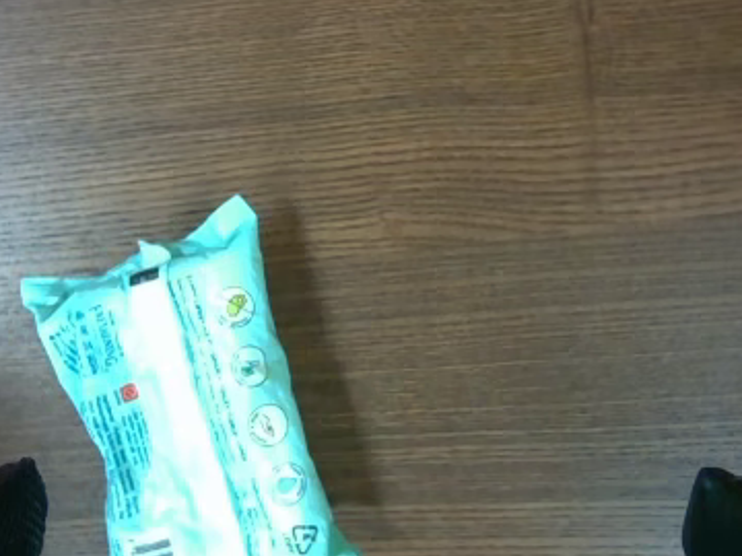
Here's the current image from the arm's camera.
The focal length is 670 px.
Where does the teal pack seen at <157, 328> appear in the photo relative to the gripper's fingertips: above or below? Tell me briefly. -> In the photo, the teal pack seen at <157, 328> is above the gripper's fingertips.
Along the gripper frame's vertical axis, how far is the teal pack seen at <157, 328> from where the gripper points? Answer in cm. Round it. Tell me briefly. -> It's 4 cm down.
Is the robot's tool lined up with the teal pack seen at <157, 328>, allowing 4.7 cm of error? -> No
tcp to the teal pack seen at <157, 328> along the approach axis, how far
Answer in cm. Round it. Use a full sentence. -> For the fingertips to be even with the teal pack seen at <157, 328>, the arm must advance 11 cm.
